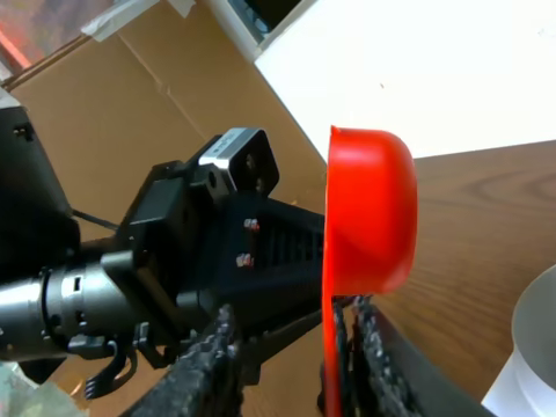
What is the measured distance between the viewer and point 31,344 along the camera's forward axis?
0.173m

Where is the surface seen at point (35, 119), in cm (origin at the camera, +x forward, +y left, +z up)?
(76.6, 49.2, 18.0)

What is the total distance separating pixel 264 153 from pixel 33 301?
13.9cm

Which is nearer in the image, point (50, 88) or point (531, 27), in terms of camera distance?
point (531, 27)

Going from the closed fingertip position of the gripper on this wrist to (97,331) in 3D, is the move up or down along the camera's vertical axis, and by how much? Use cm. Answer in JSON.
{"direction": "down", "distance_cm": 1.9}

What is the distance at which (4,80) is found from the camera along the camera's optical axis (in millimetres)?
741

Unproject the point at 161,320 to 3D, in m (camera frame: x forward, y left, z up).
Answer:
(0.145, 0.045, -0.043)

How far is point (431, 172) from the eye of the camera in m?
0.667

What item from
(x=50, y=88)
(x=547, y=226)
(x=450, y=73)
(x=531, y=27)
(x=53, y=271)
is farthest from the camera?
(x=50, y=88)

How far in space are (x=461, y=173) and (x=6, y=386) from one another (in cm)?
96.4

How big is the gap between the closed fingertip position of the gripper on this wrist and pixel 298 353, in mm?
438

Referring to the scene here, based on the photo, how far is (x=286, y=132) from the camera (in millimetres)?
1012

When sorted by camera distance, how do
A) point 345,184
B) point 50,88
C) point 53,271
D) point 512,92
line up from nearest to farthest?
point 345,184
point 53,271
point 512,92
point 50,88

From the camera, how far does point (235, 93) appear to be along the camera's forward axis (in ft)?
3.126

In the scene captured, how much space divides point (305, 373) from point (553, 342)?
0.943 ft

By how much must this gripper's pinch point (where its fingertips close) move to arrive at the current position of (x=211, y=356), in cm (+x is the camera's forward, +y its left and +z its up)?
(-1.7, 1.6, 0.4)

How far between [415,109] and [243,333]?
0.625m

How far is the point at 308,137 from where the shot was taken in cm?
103.5

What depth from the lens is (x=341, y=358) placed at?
8.3 cm

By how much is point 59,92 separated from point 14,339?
2.490ft

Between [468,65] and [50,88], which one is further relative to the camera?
[50,88]

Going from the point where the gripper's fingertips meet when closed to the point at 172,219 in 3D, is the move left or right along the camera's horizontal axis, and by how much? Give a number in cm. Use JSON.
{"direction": "left", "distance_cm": 4.1}

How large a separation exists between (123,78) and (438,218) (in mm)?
718

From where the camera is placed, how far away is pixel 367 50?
0.669 metres

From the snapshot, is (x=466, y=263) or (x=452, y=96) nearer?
(x=466, y=263)

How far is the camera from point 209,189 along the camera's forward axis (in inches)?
6.39

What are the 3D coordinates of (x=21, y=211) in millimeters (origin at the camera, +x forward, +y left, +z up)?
(168, 114, -1)
